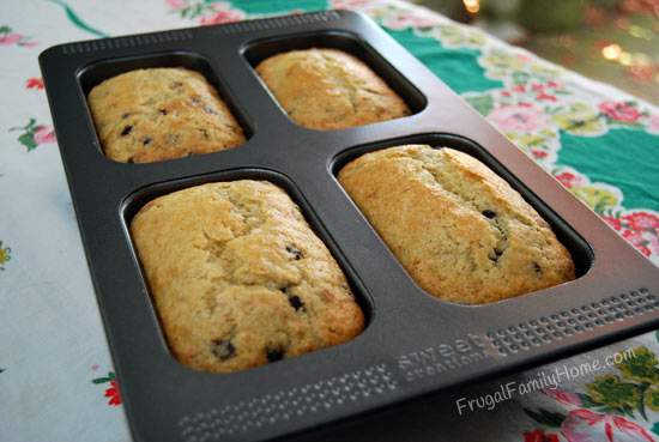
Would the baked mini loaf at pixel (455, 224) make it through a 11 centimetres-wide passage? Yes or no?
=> yes
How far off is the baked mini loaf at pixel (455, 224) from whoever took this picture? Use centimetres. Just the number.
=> 51.1
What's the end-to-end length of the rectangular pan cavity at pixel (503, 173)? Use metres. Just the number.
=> 0.136
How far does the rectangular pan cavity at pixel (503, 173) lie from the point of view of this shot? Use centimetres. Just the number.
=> 55.2
